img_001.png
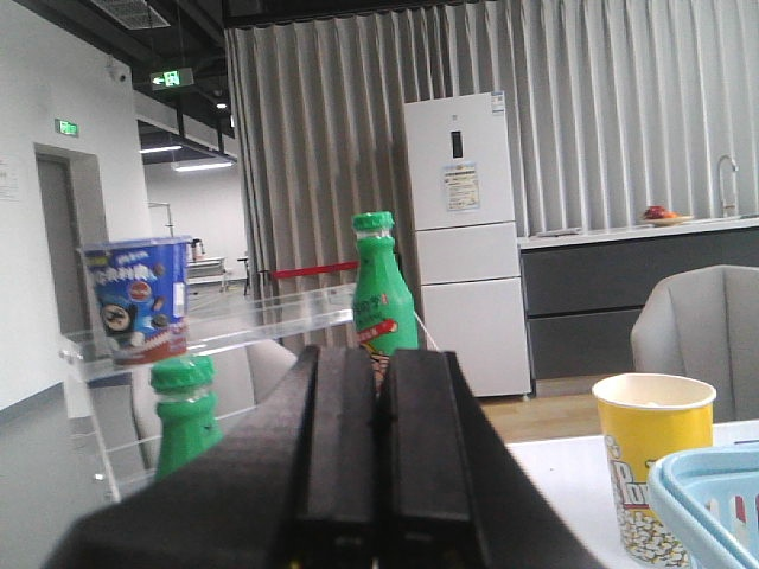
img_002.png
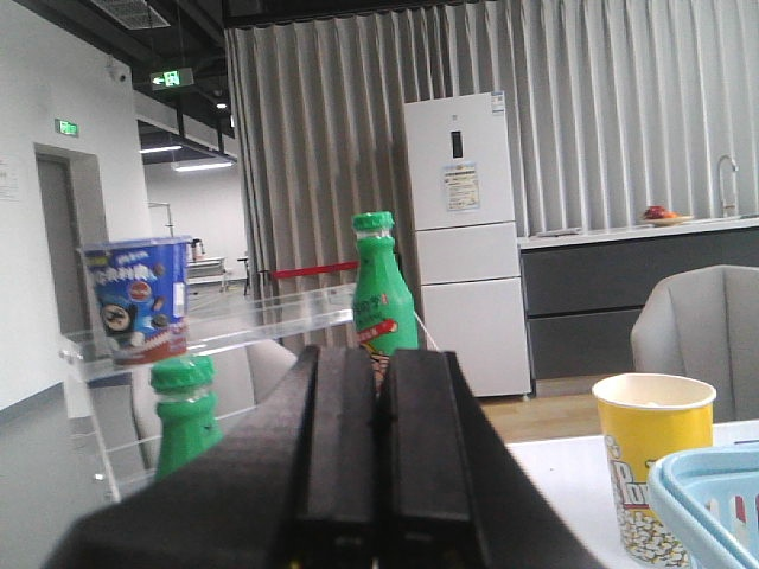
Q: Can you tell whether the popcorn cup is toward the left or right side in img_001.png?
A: Left.
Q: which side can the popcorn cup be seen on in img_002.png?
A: Left.
